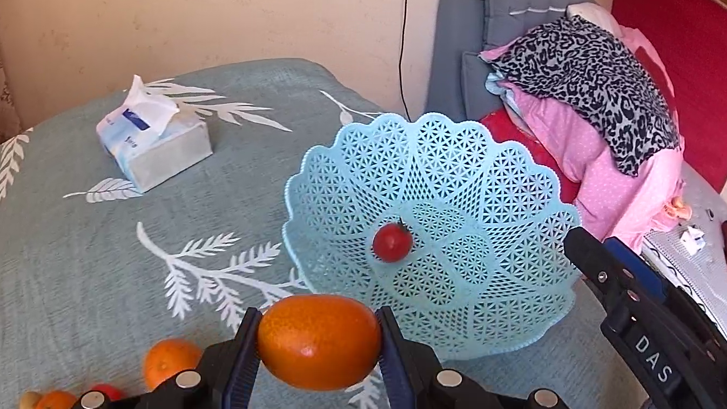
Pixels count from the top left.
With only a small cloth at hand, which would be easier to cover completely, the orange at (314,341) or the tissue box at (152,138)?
the orange

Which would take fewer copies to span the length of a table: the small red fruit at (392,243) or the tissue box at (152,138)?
the tissue box

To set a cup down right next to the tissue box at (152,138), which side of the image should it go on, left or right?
left

